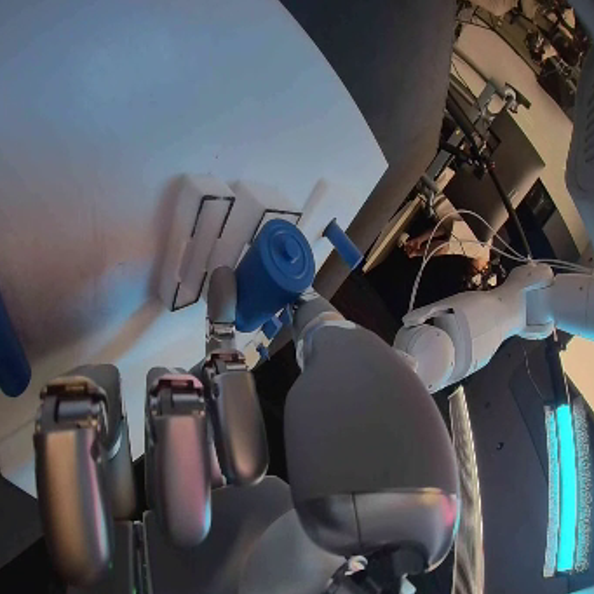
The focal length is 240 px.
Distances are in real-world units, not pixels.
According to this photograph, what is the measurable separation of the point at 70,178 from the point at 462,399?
3.398 m

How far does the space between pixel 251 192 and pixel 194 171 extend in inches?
1.18

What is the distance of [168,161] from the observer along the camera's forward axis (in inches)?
2.88

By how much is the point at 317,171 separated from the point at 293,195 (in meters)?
0.024

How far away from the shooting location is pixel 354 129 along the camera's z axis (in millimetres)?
164

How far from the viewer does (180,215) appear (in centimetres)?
8.8

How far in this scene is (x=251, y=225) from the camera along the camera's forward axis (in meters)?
0.111

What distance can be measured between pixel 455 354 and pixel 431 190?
1.126m

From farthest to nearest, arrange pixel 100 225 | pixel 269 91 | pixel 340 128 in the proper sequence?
pixel 340 128 > pixel 269 91 > pixel 100 225

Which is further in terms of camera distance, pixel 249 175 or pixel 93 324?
pixel 249 175

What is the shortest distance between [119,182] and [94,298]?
0.143ft

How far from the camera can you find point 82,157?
0.152 ft

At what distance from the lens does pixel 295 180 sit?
0.148 m

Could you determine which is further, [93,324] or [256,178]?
[256,178]

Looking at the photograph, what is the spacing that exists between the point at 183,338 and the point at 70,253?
4.43 inches

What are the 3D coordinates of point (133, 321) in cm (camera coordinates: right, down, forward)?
(-8.6, 0.8, 10.5)

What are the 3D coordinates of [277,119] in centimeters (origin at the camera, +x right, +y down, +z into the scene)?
(-0.7, -6.9, 10.3)

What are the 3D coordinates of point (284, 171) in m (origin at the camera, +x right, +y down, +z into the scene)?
(-0.006, -0.060, 0.134)

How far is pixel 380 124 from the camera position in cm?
20.0

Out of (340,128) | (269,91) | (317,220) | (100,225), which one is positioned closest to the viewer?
(100,225)

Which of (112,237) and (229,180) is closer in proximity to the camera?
(112,237)

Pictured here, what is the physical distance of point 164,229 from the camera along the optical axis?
90 millimetres

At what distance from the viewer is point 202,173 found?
0.090 m
